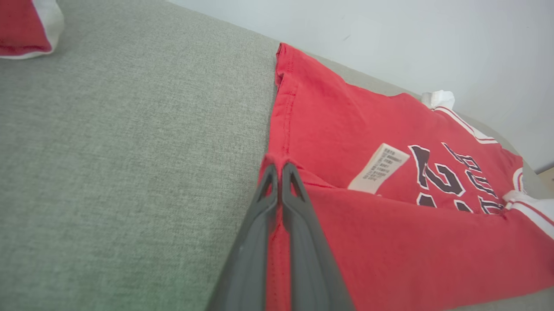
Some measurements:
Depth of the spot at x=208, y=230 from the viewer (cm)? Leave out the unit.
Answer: 11.9
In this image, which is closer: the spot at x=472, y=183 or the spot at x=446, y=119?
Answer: spot at x=472, y=183
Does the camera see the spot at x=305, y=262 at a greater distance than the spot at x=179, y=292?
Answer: No
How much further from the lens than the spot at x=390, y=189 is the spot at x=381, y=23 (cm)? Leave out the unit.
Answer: 26.3
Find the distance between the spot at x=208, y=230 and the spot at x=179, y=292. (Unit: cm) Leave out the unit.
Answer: 3.2
